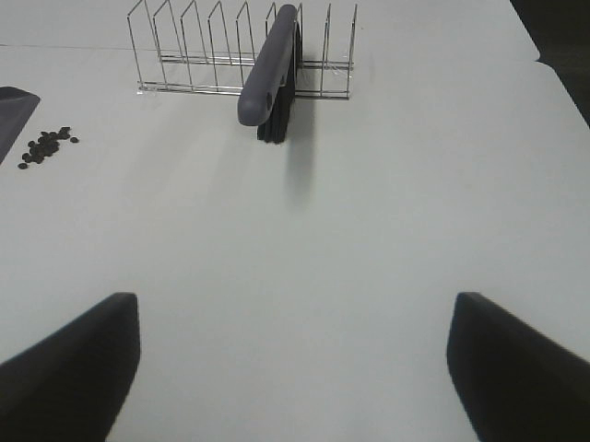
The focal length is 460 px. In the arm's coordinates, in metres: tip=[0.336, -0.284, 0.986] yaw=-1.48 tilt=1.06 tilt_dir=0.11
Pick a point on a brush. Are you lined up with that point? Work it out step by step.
Brush: pixel (272, 68)
Spot straight below the gripper: below the picture
Gap right in the picture: about -0.020 m
Gap up in the picture: about 0.349 m
Picture right, in the arm's axes = (cos(yaw), sin(yaw)) = (cos(-1.48), sin(-1.48)) = (0.091, -0.996)
Picture up, in the arm's axes = (-sin(yaw), cos(yaw)) = (0.996, 0.091)
Move = gap right * picture right + gap up * picture up = -0.020 * (0.091, -0.996) + 0.349 * (0.996, 0.091) = (0.346, 0.052) m
New position = tip + move = (0.336, -0.284) + (0.346, 0.052) = (0.682, -0.232) m
Length of the move = sqrt(0.346^2 + 0.052^2) = 0.350 m
Lined up (within 0.02 m)? 0.350 >= 0.02, so no
